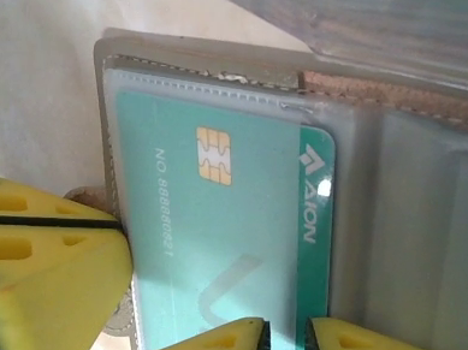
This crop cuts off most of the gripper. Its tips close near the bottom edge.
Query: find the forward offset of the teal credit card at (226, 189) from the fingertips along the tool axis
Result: ~1.3 centimeters
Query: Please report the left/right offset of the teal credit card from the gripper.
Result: left by 1.2 centimeters
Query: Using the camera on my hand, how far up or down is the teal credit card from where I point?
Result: up by 2.7 centimeters
